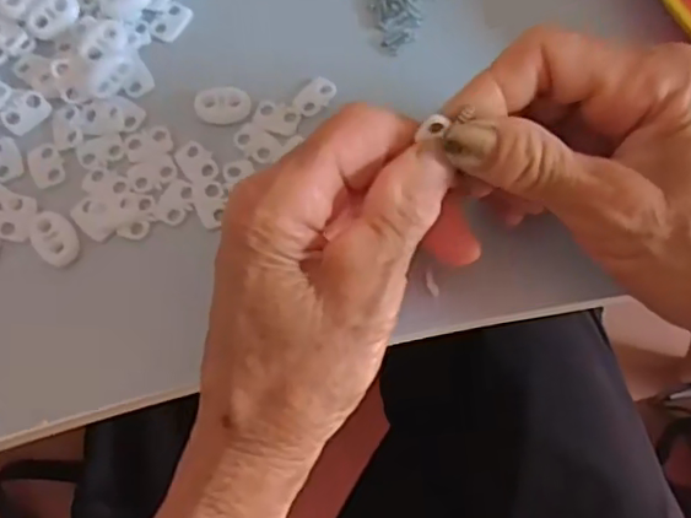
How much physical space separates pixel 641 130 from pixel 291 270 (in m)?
0.115

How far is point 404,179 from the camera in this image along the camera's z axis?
8.48 inches

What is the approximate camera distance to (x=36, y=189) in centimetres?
28.6

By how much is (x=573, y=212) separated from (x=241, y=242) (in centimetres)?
9.9

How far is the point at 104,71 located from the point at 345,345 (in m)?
0.158

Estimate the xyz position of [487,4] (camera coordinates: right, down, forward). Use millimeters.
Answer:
(60, -108, 308)

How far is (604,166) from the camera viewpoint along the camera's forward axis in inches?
8.43

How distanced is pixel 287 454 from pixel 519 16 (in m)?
0.205

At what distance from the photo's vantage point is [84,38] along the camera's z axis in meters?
0.297

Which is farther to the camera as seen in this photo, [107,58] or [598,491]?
[598,491]

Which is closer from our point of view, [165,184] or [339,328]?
[339,328]

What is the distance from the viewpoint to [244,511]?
216 mm

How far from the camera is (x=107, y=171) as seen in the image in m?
0.288

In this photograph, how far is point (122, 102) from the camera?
0.965 feet

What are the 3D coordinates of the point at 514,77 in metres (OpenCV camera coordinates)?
(0.052, -0.056, 0.223)

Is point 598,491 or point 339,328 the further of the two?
point 598,491

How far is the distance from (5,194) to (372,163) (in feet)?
0.493

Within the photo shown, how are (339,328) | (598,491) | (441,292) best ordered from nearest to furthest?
(339,328)
(441,292)
(598,491)

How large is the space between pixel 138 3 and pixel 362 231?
6.52 inches

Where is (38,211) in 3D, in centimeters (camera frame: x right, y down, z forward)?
(-11.7, -1.8, 28.4)

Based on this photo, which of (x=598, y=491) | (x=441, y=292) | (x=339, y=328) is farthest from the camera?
(x=598, y=491)

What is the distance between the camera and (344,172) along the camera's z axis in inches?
8.70

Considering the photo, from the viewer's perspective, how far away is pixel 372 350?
212 millimetres
